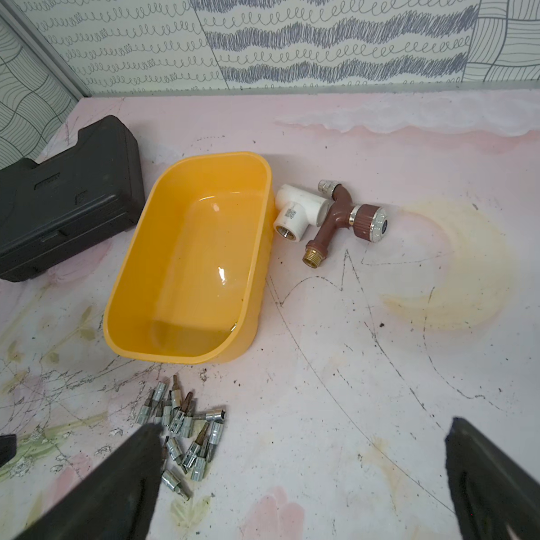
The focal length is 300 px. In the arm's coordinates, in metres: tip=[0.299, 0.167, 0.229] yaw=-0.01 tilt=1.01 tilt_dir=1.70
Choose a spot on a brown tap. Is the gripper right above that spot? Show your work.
Brown tap: pixel (365, 218)
Spot straight below the gripper: (349, 449)
Error right in the image ≈ 0.035 m
Error up in the image ≈ 0.206 m
Image right, in the arm's axes = (cos(yaw), sin(yaw)) = (cos(-0.01), sin(-0.01)) = (1.000, -0.010)
Image up, in the arm's axes = (-sin(yaw), cos(yaw)) = (0.010, 1.000)
Move = error right · image right + error up · image up = 0.035 · (1.000, -0.010) + 0.206 · (0.010, 1.000) = (0.037, 0.206) m
Target = tip + move = (0.299, 0.167) + (0.037, 0.206) = (0.336, 0.373) m
Length of the move = √(0.037² + 0.206²) = 0.209 m
Lined up (within 0.02 m)? 0.209 ≥ 0.02, so no
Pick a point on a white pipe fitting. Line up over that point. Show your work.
White pipe fitting: pixel (302, 207)
Spot straight below the gripper: (349, 449)
Error right in the image ≈ -0.036 m
Error up in the image ≈ 0.236 m
Image right, in the arm's axes = (cos(yaw), sin(yaw)) = (cos(-0.01), sin(-0.01)) = (1.000, -0.010)
Image up, in the arm's axes = (-sin(yaw), cos(yaw)) = (0.010, 1.000)
Move = error right · image right + error up · image up = -0.036 · (1.000, -0.010) + 0.236 · (0.010, 1.000) = (-0.034, 0.236) m
Target = tip + move = (0.299, 0.167) + (-0.034, 0.236) = (0.265, 0.403) m
Length of the move = √((-0.034)² + 0.236²) = 0.238 m
Lined up before moving (within 0.02 m)? 0.238 ≥ 0.02, so no
